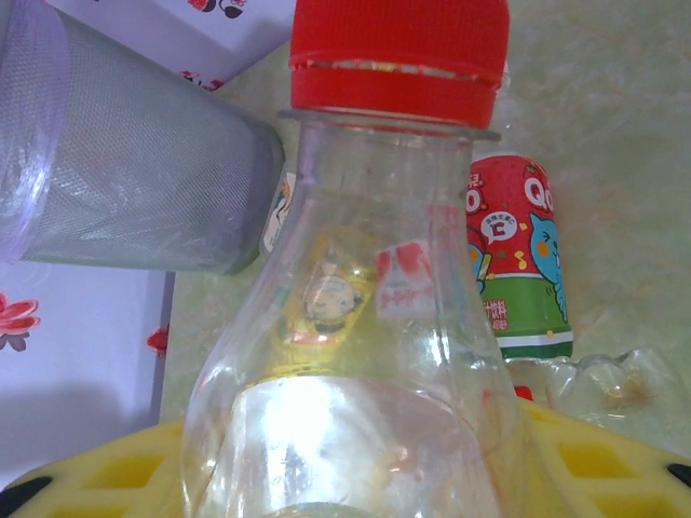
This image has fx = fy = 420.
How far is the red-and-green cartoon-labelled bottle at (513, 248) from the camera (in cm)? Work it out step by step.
Physical size ≈ 12.0 cm
Endpoints: (500, 155), (530, 356)
Size in the image = √((530 − 500)² + (356 − 155)²) = 203 px
Depth = focal length × physical size / size in the image = 420 × 12.0 / 203 = 24.8 cm
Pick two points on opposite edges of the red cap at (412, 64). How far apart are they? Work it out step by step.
Physical size ≈ 4.0 cm
Endpoints: (290, 64), (503, 64)
Size in the image = 503 − 290 = 213 px
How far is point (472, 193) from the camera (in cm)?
25.7
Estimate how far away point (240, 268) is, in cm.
52.7
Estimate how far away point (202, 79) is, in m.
0.667
